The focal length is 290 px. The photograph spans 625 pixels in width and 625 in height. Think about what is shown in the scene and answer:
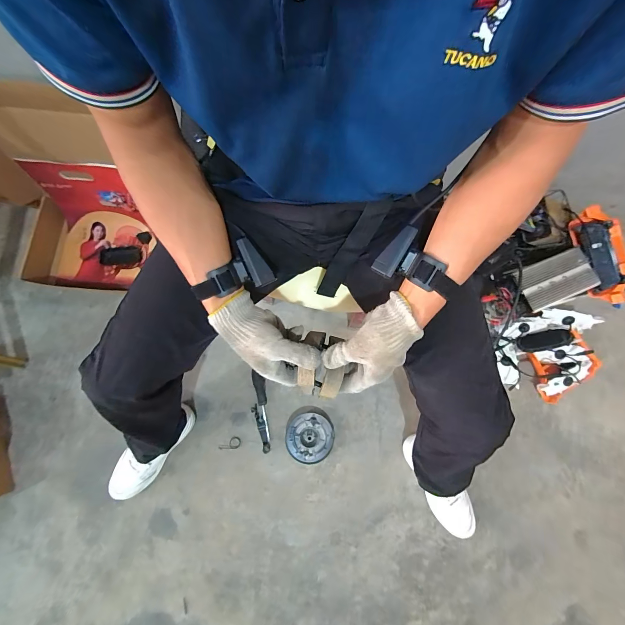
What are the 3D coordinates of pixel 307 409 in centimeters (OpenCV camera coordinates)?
(-1.4, 27.2, 81.5)

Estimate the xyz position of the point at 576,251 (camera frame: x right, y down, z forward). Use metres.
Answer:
(0.741, -0.170, 0.816)

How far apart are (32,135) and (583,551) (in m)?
1.76

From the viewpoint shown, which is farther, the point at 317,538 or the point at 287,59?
the point at 317,538

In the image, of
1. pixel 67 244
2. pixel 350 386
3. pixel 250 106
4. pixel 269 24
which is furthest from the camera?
pixel 67 244

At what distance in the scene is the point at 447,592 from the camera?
2.438 feet

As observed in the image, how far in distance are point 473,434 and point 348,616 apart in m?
0.68

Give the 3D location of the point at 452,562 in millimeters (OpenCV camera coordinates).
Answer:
(364, 651, 757)

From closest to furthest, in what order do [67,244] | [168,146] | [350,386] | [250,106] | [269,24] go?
[269,24]
[250,106]
[168,146]
[350,386]
[67,244]

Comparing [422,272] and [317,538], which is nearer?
[422,272]

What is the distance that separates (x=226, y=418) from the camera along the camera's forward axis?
821 mm

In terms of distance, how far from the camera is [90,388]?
15.62 inches

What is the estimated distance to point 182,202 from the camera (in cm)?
33.9

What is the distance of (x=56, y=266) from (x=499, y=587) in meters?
1.54

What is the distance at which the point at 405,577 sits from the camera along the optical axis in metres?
0.75

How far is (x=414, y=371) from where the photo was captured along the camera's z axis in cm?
44.7

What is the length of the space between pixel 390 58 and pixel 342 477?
33.94 inches

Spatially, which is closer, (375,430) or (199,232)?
(199,232)

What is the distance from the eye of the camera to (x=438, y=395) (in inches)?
15.99

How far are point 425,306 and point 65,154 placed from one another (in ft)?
3.25

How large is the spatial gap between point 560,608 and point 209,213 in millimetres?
1212

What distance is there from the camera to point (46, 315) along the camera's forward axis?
88.3 cm

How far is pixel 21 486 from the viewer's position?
774mm
